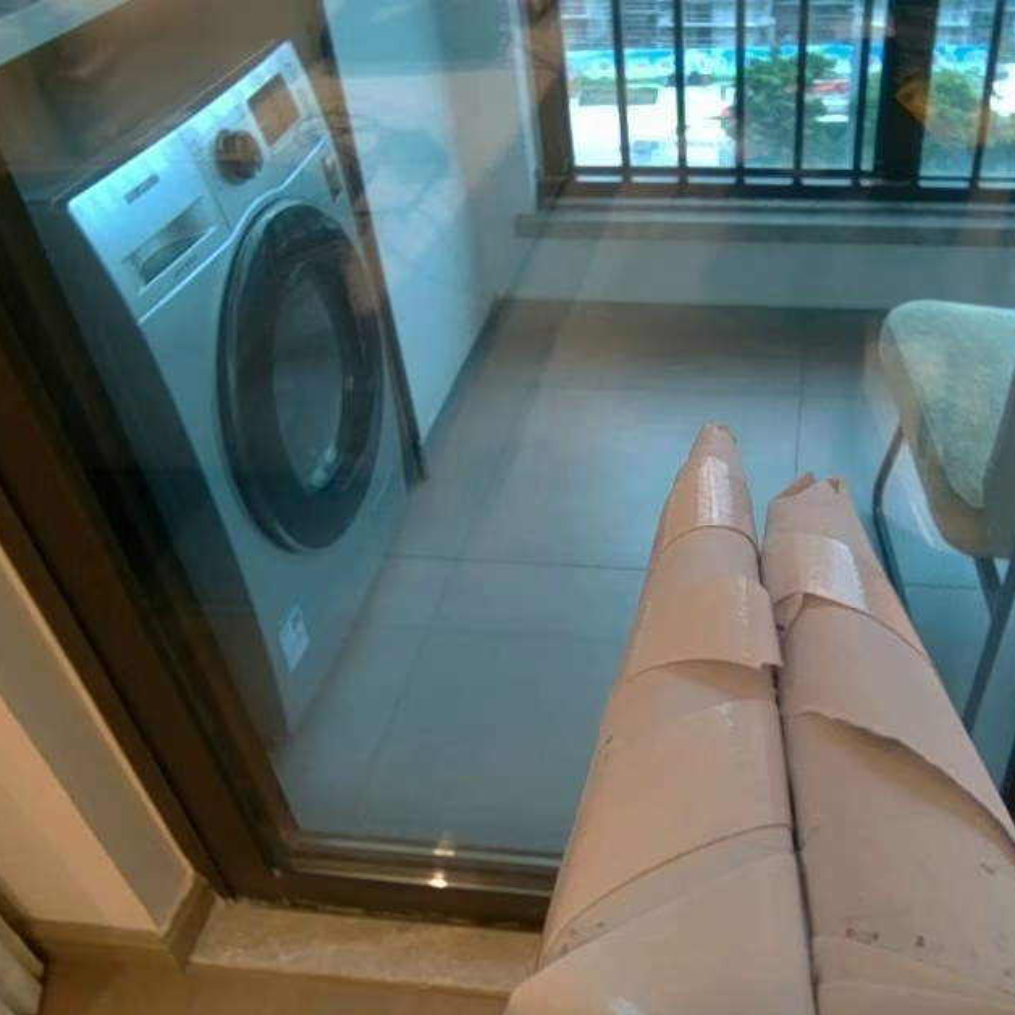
[INFO] longest extent of the washing machine @ (215,280): 45.9 cm
